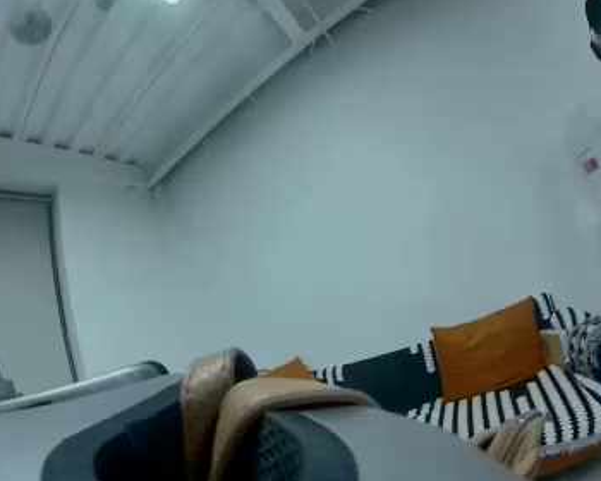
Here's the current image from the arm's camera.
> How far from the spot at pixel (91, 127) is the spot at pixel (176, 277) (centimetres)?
roughly 156.8 centimetres
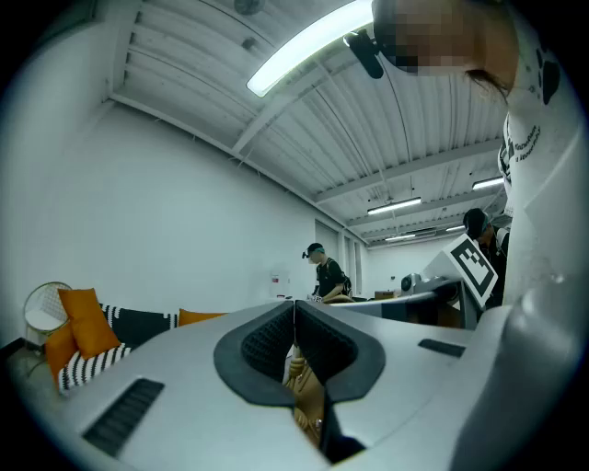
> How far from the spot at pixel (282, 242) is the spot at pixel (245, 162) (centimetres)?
roughly 141.5 centimetres
